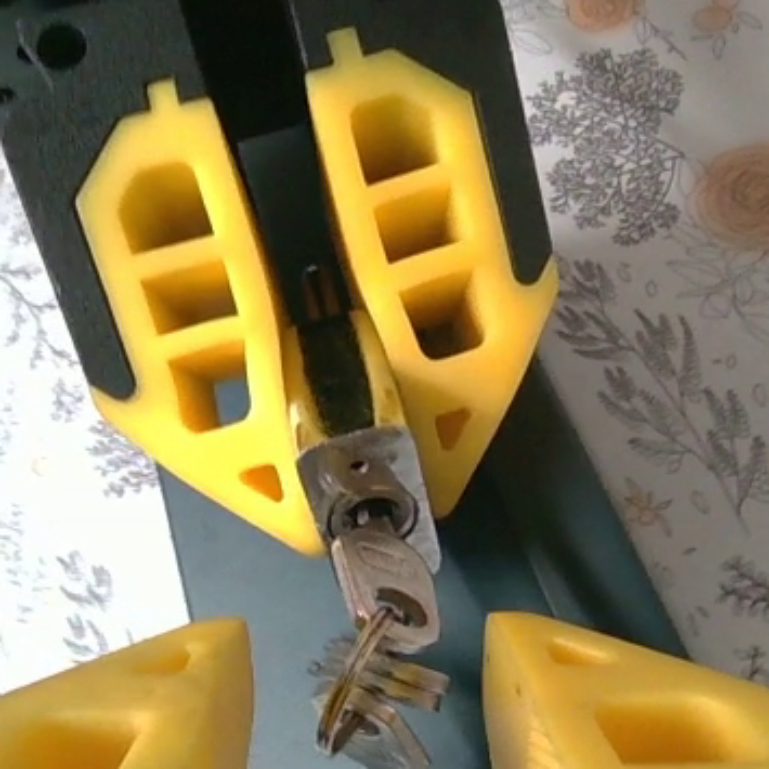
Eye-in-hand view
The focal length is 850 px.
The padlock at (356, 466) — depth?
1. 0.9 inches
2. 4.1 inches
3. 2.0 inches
2
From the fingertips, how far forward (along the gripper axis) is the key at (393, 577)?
0.4 inches
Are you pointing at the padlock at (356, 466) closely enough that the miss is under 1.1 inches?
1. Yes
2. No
1
